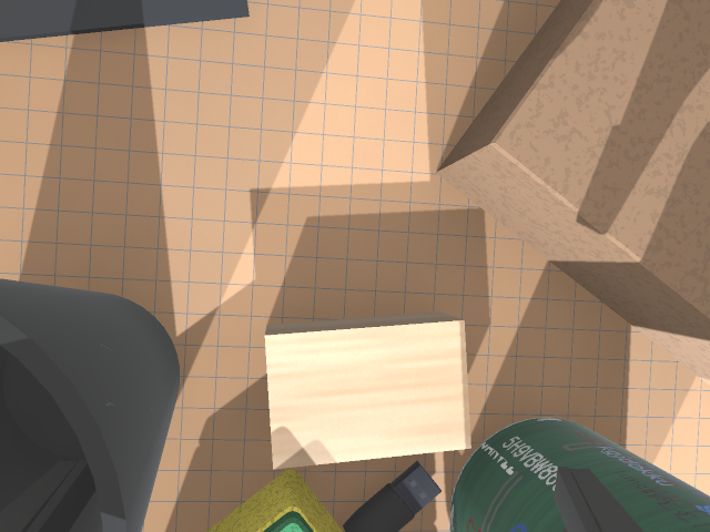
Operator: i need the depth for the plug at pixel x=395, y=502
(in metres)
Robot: 0.186 metres
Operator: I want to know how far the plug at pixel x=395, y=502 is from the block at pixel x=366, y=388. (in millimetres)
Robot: 46 millimetres
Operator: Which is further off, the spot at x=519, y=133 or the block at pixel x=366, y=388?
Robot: The block at pixel x=366, y=388
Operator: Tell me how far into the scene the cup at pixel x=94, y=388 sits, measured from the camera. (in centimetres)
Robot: 8.3 centimetres
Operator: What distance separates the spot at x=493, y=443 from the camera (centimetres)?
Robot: 19.0 centimetres
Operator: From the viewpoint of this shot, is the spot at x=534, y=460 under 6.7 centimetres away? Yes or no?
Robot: No
